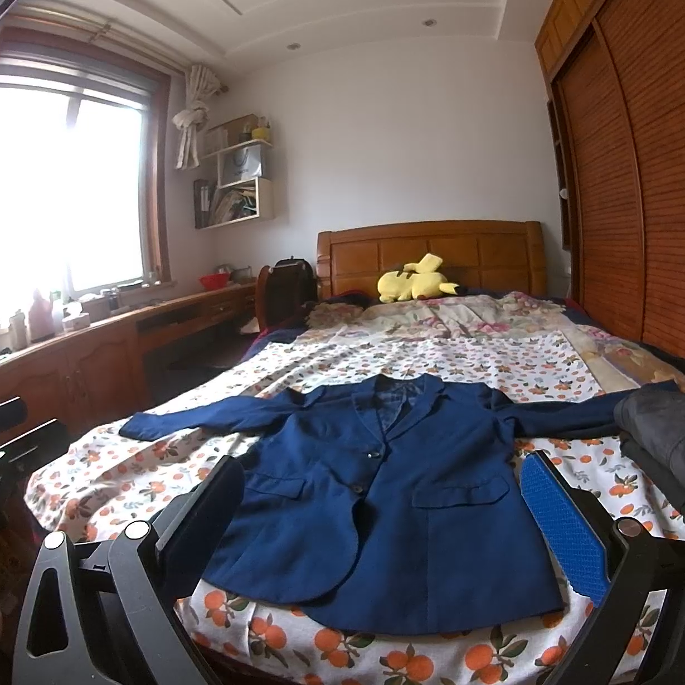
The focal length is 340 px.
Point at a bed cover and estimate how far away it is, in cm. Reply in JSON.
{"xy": [518, 344], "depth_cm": 114.6}
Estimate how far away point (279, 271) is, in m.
1.580
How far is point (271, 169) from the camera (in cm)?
210.8
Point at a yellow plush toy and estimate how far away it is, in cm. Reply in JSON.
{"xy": [418, 281], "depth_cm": 191.1}
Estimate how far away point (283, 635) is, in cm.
23.8
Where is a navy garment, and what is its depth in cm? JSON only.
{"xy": [382, 515], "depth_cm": 39.2}
